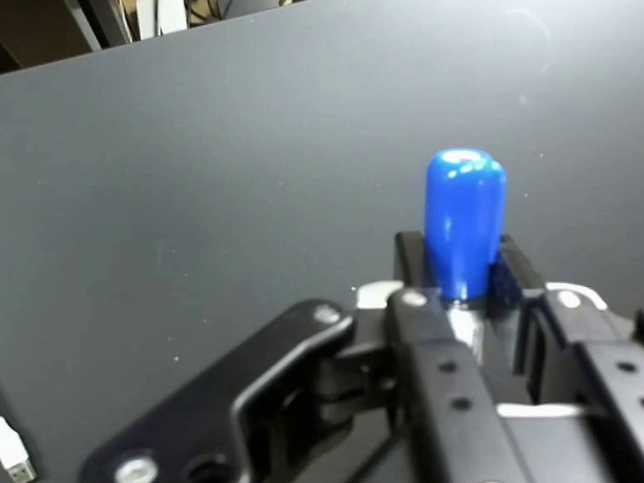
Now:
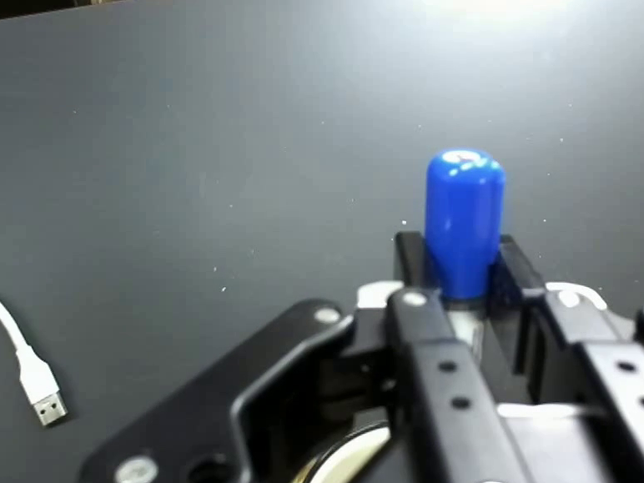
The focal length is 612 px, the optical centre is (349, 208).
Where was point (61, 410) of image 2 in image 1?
[30, 475]
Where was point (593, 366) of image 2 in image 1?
on the gripper
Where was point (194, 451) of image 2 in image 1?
on the gripper
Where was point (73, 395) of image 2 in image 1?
[44, 459]
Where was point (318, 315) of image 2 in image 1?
on the gripper
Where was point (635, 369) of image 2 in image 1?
on the gripper
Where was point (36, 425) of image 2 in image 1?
out of view
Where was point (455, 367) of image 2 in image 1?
on the gripper
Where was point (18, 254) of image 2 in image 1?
out of view
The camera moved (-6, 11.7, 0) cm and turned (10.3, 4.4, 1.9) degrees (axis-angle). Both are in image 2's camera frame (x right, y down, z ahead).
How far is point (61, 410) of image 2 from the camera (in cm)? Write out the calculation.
Same point in image 1: (30, 475)
Lens distortion: small
With the camera's turn undone = (30, 475) rotated by (-10.3, -4.4, -1.9) degrees = (-59, 650)
Shift in y = 650 - 410 = 240 px
Pixels from centre = 650 - 208 = 442 px
Depth = (focal length * move down - pixels from centre * move ahead) / shift = (612 * 11.7 - 442 * 0) / 240 = (7160.4 - 0) / 240 = 7160.4 / 240 = 29.8 cm
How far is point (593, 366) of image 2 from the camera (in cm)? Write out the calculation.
Same point in image 1: it moves with the camera, so can't triangulate
Depth by eye: about 9.9 cm
